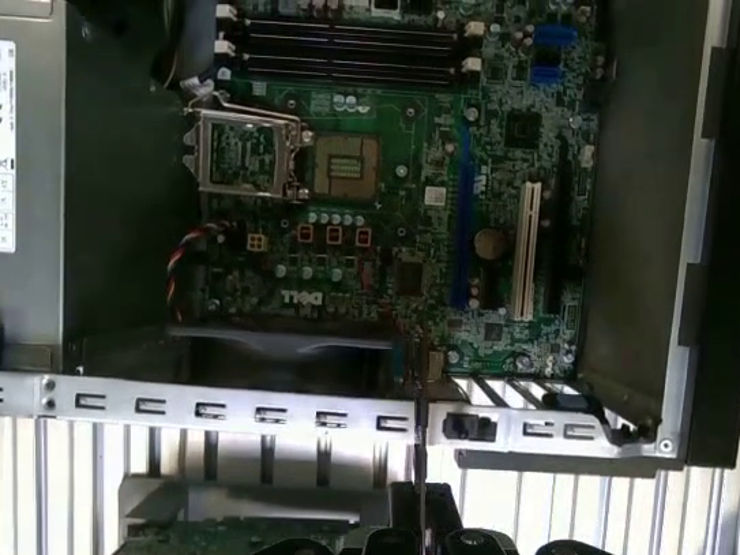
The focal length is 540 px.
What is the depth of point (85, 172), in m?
0.219
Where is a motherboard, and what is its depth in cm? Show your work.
Pixel: (398, 180)
Opposite edges: (201, 189), (592, 189)
Apparent size = 592 - 201 = 391 px
Physical size ≈ 24.4 cm
Depth = focal length × physical size / apparent size = 540 × 24.4 / 391 = 33.7 cm
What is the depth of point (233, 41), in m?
0.326
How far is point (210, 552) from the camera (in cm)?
30.4
